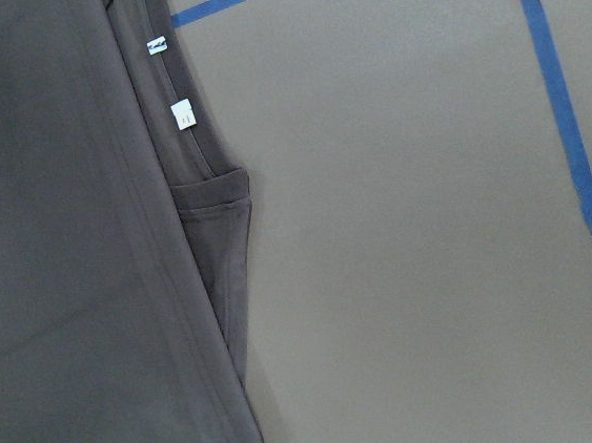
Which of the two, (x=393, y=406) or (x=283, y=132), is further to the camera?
(x=283, y=132)

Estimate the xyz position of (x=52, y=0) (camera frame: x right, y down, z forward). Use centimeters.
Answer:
(-18.2, -16.5, 35.8)

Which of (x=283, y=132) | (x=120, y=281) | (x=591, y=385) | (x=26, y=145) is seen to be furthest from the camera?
(x=26, y=145)

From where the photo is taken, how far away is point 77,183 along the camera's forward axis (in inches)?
13.55

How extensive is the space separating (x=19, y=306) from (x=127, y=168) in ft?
0.43

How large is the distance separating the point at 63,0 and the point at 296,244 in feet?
0.83

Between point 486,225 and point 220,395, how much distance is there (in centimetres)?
19.2

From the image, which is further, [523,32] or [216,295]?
[216,295]

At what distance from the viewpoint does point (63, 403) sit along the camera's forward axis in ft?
1.11

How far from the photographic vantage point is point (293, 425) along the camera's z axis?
11.71 inches

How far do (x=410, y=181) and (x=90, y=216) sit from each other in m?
0.22

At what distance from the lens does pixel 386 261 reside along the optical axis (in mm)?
287

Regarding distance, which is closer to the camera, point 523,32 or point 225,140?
point 523,32

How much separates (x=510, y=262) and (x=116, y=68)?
0.938ft

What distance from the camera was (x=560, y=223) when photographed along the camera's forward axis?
263 millimetres

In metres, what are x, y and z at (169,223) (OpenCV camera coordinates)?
(-0.083, 0.001, 0.320)

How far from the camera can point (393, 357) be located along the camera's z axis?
0.28m

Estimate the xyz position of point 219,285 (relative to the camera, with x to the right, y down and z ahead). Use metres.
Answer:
(-0.049, 0.041, 0.313)

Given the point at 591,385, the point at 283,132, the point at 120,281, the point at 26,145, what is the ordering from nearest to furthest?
the point at 591,385 → the point at 283,132 → the point at 120,281 → the point at 26,145

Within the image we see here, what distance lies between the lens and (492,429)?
26.8 centimetres

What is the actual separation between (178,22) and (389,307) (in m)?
0.23

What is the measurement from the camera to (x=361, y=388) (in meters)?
0.29

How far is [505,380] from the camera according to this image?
0.27 meters
